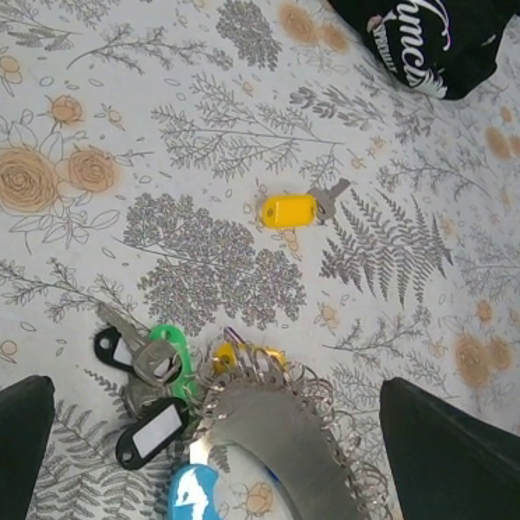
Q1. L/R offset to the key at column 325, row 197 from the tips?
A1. About 7.7 centimeters to the right.

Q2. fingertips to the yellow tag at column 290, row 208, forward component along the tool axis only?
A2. Estimated 21.3 centimeters.

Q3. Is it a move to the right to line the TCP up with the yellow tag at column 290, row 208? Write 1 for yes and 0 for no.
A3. 1

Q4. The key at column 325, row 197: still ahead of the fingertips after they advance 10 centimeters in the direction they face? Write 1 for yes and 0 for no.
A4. 1

